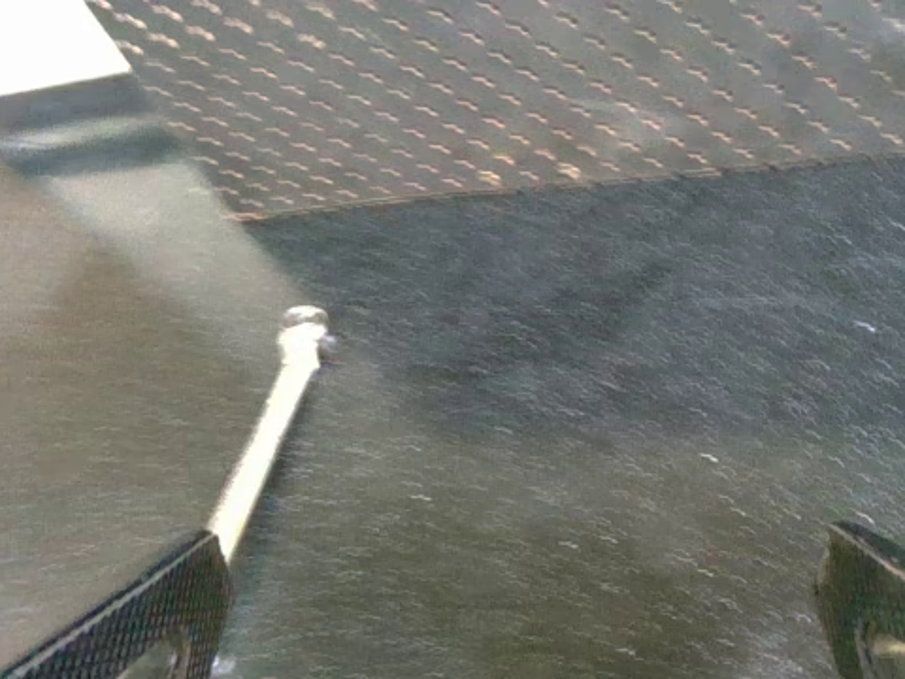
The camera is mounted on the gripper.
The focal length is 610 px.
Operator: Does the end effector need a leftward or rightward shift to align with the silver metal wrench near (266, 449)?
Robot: left
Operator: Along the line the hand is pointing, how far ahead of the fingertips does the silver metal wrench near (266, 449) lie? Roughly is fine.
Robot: around 19 cm
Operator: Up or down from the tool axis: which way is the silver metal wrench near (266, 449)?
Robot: down
